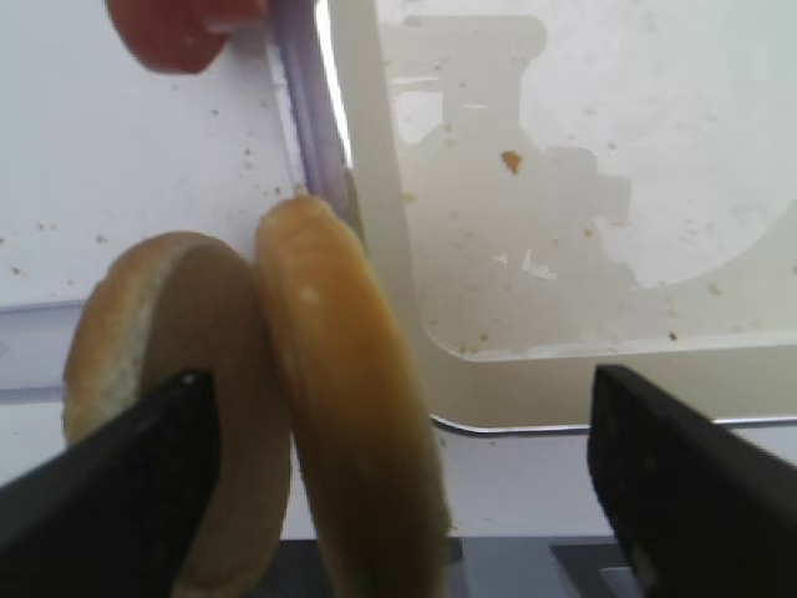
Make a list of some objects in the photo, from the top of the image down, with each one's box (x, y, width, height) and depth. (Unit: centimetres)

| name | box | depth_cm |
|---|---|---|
| red object | [106, 0, 162, 74] | 12.6 |
| beige tray | [331, 0, 466, 430] | 17.1 |

